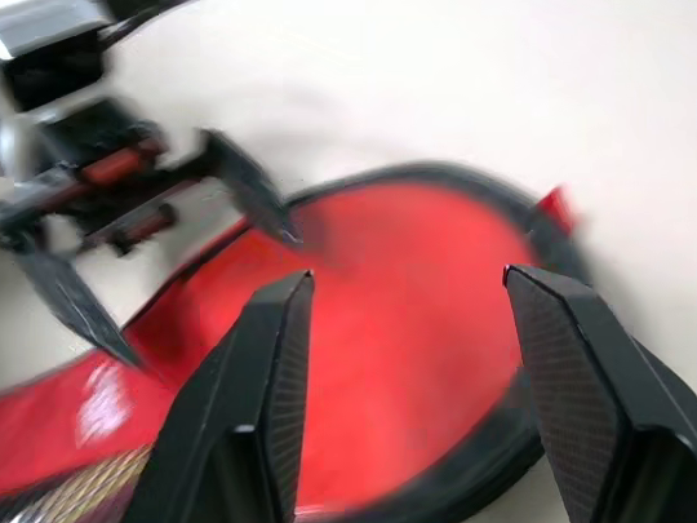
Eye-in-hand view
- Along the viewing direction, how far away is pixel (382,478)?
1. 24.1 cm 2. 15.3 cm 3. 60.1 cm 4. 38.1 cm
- 2.
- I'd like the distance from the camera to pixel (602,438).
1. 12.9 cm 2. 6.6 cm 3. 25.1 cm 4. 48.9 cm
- 2.
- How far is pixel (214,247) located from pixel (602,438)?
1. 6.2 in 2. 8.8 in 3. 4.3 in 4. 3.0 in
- 2.
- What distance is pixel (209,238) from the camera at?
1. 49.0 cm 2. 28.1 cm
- 2.
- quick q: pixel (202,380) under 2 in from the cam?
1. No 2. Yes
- 1.
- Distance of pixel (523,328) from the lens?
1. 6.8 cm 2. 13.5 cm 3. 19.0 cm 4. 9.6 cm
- 4.
